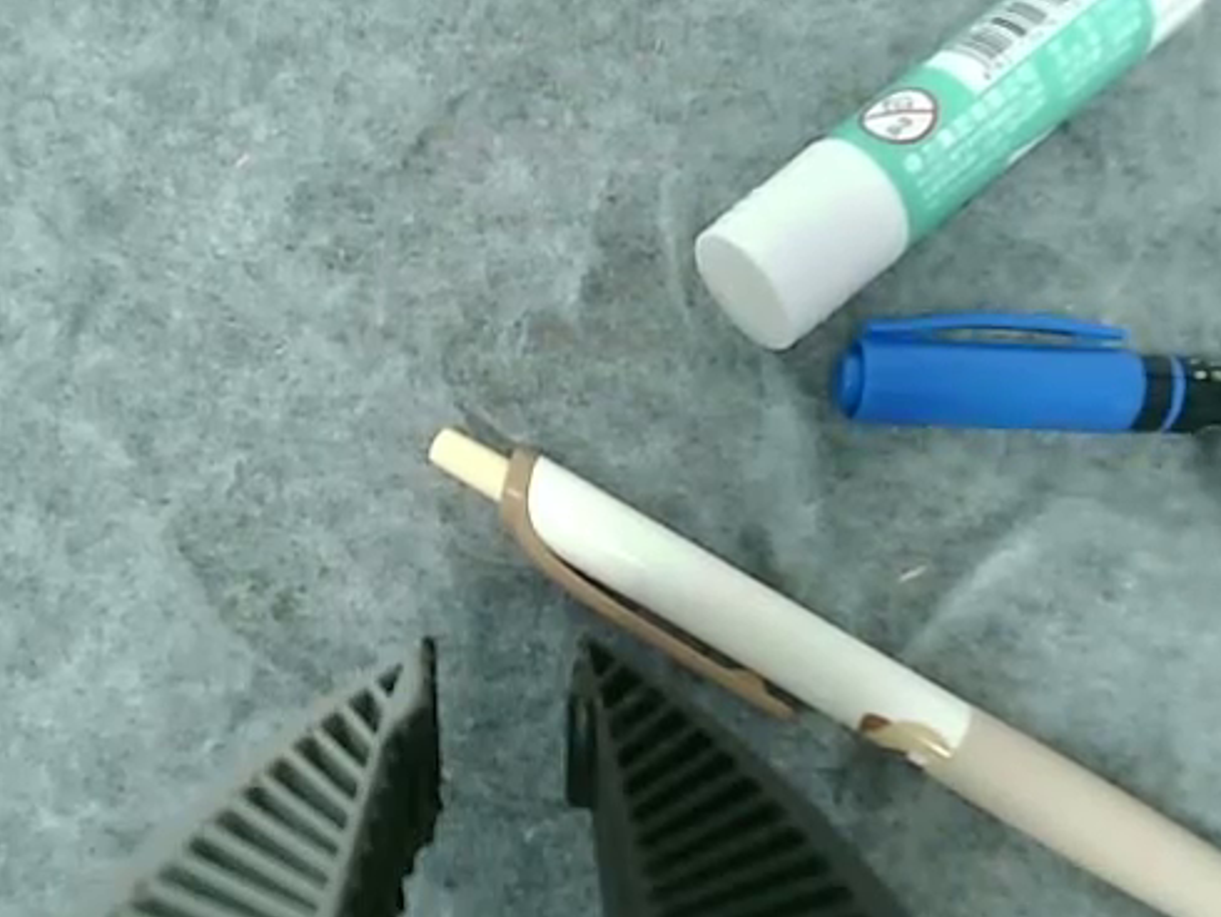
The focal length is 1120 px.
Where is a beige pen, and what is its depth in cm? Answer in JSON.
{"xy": [621, 561], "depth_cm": 15.3}
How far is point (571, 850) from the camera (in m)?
0.153
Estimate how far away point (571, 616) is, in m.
0.160
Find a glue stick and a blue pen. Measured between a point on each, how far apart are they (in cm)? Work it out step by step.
Glue stick: at (833, 223), depth ~ 15.6 cm
Blue pen: at (960, 367), depth ~ 16.0 cm
Offset in the image plane ~ 2.7 cm
Depth offset = 16.0 - 15.6 = 0.4 cm
Straight-line distance = sqrt(offset in the image plane**2 + depth offset**2) = sqrt(2.7**2 + 0.4**2) = 2.7 cm
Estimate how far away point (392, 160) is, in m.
0.176
